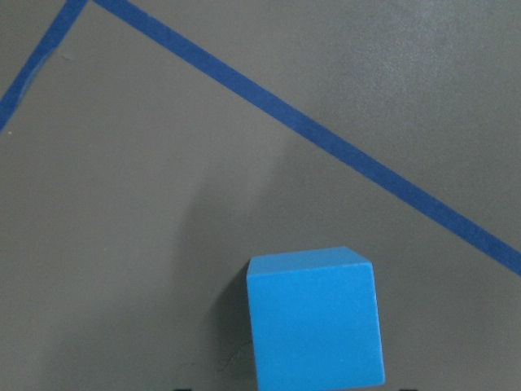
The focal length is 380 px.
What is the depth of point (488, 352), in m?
0.195
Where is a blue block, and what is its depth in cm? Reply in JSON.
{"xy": [313, 311], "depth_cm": 14.8}
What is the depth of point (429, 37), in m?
0.196
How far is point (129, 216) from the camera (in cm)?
20.0
